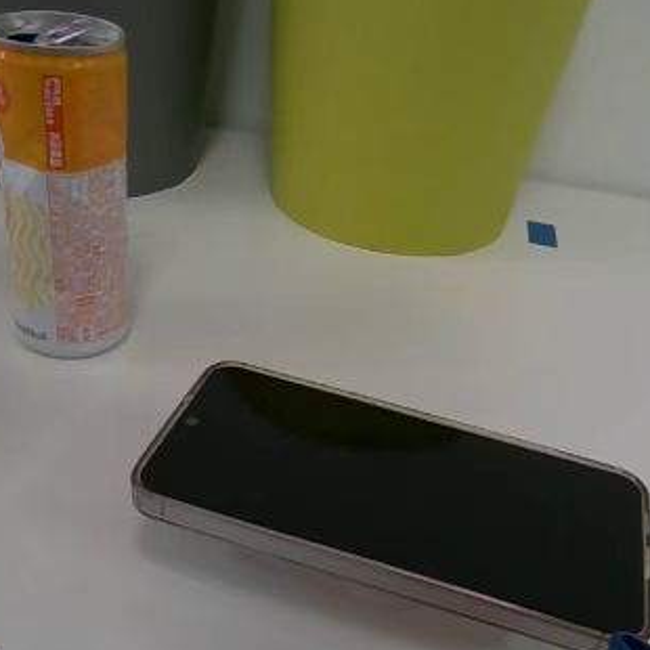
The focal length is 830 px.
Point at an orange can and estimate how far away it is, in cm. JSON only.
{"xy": [59, 101], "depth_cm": 29.7}
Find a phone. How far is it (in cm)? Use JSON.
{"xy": [510, 535], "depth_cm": 25.8}
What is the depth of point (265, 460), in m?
0.272
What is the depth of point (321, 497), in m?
0.261
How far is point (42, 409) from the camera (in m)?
0.339
